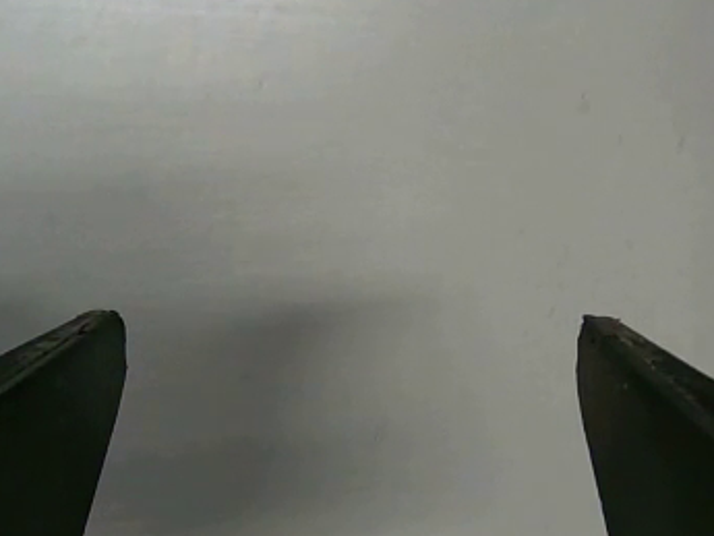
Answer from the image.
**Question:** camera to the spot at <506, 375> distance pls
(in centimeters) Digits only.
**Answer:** 26.8

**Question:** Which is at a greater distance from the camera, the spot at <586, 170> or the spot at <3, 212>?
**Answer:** spot at <586, 170>

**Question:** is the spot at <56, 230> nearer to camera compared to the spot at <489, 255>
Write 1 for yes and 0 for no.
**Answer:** 1

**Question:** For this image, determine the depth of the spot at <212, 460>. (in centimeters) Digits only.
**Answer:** 24.3

